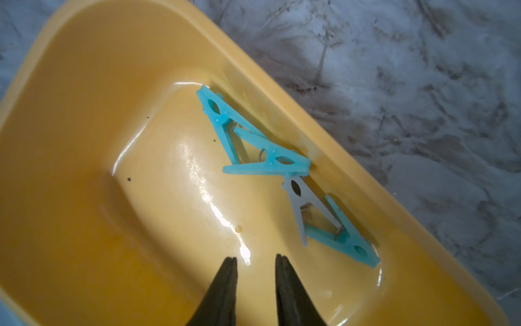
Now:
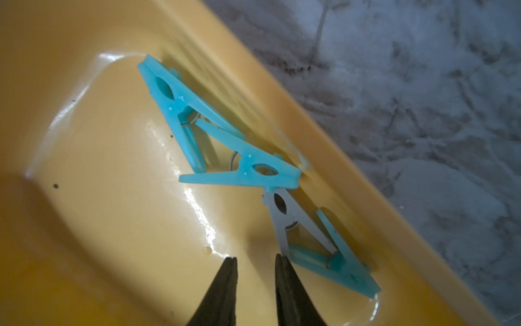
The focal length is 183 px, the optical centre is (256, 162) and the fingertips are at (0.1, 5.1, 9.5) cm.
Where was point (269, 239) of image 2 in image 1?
[288, 217]
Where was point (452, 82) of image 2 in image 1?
[426, 94]
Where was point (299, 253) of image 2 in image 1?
[313, 227]
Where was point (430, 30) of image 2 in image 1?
[405, 57]
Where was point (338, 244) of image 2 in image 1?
[343, 222]
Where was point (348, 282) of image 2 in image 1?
[352, 252]
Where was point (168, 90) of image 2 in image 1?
[216, 108]
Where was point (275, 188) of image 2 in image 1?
[292, 174]
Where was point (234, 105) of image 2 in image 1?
[261, 117]
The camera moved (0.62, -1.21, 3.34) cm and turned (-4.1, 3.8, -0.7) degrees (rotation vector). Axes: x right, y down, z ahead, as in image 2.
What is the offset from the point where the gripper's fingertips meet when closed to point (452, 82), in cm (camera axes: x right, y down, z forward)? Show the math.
In image 1: (426, 94)
Lens distortion: small
Without the rotation = (426, 94) rotated by (4.1, -3.8, 0.7) degrees = (410, 85)
Shift in x = 410 − 452 = -42 px
Pixels from centre = 410 − 256 = 154 px
Depth = (focal length × move right − pixels from centre × move ahead) ÷ shift = (183 × 0.62 − 154 × 3.34) ÷ (-42) = (113.46 − 514.36) ÷ (-42) = -400.9 ÷ (-42) = 9.5 cm
Right of the camera ≈ 10.2 cm
Down from the camera ≈ -3.9 cm
Offset = (right, down, depth) − fingertips = (10.2, -3.9, 9.5) − (0.1, 5.1, 9.5) = (10.1, -9.0, 0.0) cm
Would the fingertips close on that exact spot? no
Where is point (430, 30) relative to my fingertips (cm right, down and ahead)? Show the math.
In image 1: (405, 57)
Lens distortion: small
Without the rotation = (405, 57) rotated by (4.1, -3.8, 0.7) degrees = (393, 47)
Shift in x = 393 − 430 = -37 px
Pixels from centre = 393 − 256 = 137 px
Depth = (focal length × move right − pixels from centre × move ahead) ÷ shift = (183 × 0.62 − 137 × 3.34) ÷ (-37) = (113.46 − 457.58) ÷ (-37) = -344.12 ÷ (-37) = 9.3 cm
Right of the camera ≈ 8.9 cm
Down from the camera ≈ -6.3 cm
Offset = (right, down, depth) − fingertips = (8.9, -6.3, 9.3) − (0.1, 5.1, 9.5) = (8.8, -11.4, -0.2) cm
Would the fingertips close on that exact spot? no
